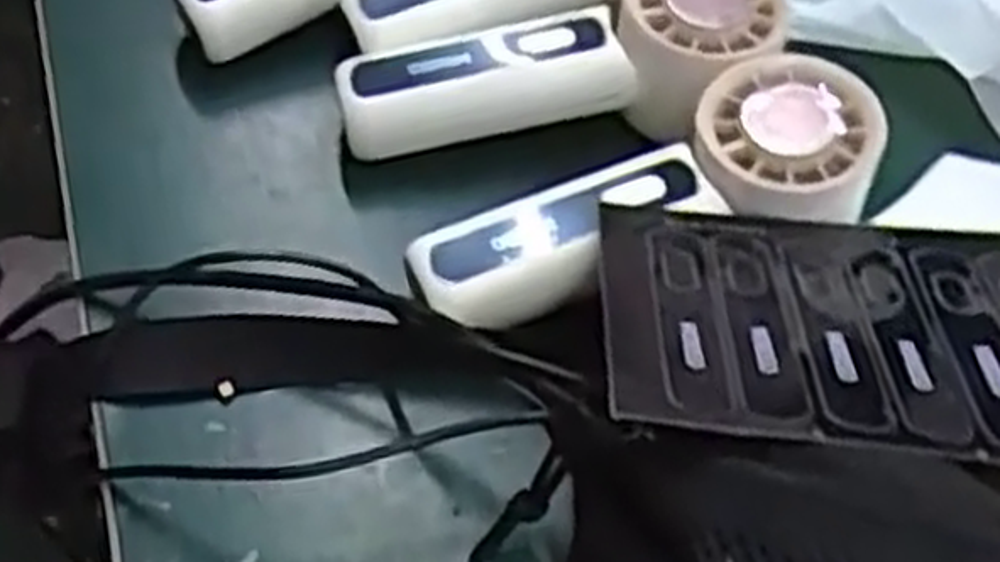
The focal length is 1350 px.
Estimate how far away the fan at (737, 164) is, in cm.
43.1
